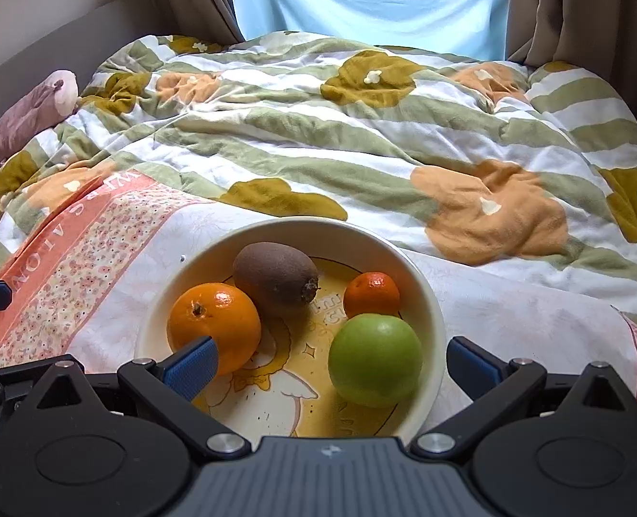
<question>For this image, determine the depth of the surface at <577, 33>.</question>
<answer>Estimated at 63.7 cm.</answer>
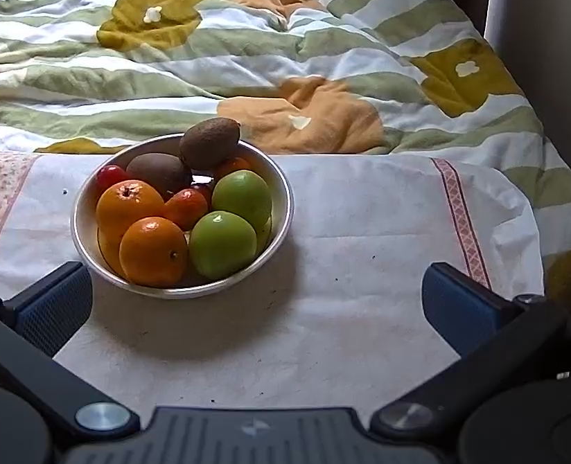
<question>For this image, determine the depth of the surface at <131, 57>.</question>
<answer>Estimated at 99.9 cm.</answer>
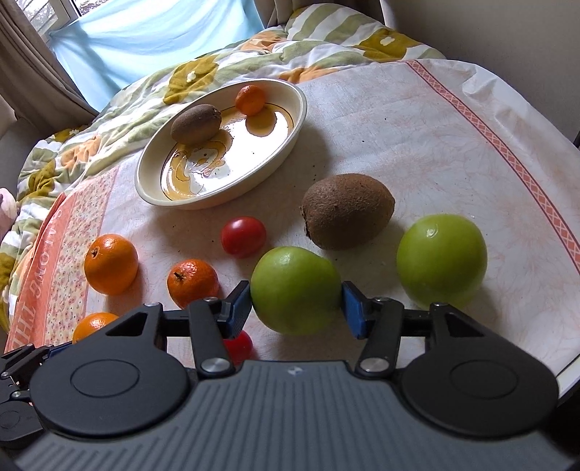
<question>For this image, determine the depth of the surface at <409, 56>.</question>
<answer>Estimated at 58.4 cm.</answer>
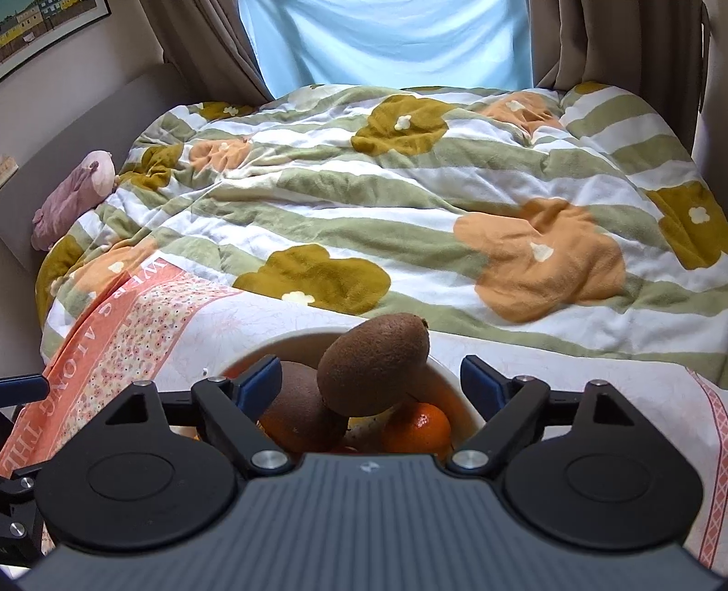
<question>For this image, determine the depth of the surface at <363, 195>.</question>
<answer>Estimated at 65.3 cm.</answer>
